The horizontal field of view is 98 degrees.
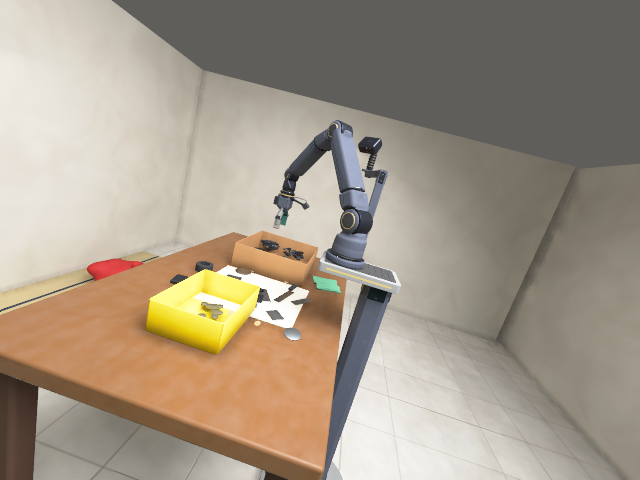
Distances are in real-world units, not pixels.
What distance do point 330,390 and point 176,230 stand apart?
10.872 ft

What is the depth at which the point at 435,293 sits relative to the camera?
10.298 ft

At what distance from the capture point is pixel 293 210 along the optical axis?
125.21 inches

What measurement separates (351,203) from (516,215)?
9.204ft

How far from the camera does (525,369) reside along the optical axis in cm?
268.9

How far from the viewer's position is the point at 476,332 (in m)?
3.158

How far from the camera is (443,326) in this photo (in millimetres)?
3185

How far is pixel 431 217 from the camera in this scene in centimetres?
299.4

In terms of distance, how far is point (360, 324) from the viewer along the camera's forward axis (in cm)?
91.2

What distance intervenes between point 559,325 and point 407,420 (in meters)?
1.812

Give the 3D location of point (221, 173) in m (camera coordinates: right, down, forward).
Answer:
(-1.141, -0.770, 3.213)

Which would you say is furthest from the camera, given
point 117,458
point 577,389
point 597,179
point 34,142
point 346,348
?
point 597,179

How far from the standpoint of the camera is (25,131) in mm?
1650

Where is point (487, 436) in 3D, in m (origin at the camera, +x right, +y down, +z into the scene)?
(1.037, 1.216, 1.717)

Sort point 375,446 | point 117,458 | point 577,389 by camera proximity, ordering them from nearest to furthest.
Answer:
point 117,458
point 375,446
point 577,389

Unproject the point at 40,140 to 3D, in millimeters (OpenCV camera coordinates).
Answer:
(-1751, -623, 1738)

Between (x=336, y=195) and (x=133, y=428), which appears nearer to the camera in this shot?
(x=133, y=428)

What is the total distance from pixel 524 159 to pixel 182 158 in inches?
142.37

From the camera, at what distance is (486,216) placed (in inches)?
114.92

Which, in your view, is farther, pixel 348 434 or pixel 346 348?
pixel 348 434

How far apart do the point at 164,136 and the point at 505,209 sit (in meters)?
3.549

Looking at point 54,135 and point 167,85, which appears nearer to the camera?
point 54,135

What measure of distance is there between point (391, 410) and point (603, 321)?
1792 millimetres
